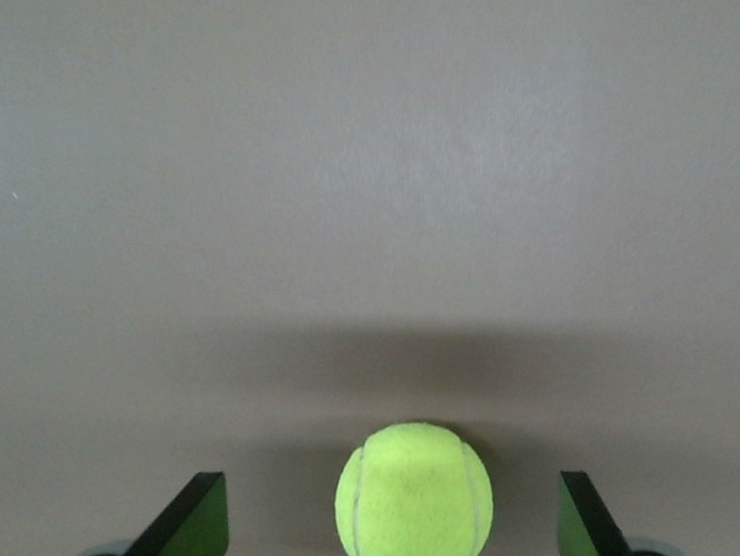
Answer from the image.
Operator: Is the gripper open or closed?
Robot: The gripper is open.
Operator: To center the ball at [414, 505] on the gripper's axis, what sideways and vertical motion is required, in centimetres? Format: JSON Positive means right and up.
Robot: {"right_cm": 0.4, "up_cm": -3.3}
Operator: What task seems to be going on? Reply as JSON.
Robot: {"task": "picking up a tennis ball"}
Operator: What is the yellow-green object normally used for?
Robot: Playing tennis
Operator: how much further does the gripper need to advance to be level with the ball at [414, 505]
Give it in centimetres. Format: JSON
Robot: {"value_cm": 4.9}
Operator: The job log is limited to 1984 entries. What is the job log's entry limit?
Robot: The job log is limited to 1984 entries.
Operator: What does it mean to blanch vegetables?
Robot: Boil briefly, then chill quickly
